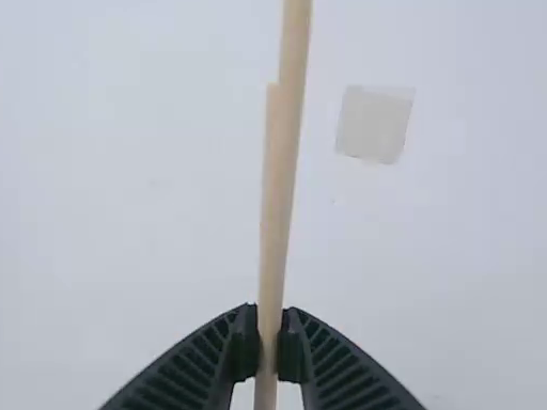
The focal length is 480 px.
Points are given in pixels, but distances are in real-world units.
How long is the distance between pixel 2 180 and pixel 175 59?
8.36 inches

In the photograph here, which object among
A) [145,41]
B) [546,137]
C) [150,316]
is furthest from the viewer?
[150,316]

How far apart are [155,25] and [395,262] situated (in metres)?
0.290

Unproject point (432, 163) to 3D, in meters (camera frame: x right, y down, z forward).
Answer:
(0.133, -0.035, 0.398)

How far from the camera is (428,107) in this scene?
388 mm

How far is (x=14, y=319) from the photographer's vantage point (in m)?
0.517

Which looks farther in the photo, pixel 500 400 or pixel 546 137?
pixel 500 400

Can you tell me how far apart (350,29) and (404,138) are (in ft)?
0.319

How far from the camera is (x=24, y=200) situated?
1.589 ft

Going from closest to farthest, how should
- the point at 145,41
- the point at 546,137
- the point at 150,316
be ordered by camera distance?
1. the point at 546,137
2. the point at 145,41
3. the point at 150,316

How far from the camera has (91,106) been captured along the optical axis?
0.448 m

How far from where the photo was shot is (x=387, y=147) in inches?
15.84

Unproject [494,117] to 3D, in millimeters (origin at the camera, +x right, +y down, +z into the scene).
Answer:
(177, -70, 380)

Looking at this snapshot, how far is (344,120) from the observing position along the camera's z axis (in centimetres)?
40.4

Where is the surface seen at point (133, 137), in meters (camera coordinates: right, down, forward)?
(-0.126, -0.061, 0.448)

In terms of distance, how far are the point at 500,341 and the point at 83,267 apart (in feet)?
1.315

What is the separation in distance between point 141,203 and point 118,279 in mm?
83

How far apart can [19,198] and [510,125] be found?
0.450 meters

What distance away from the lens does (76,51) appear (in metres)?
0.439

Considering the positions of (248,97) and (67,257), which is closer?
(248,97)

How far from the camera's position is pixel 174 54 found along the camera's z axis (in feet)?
1.387

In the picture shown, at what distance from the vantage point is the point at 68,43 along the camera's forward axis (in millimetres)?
438

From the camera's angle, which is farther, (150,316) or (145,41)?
(150,316)
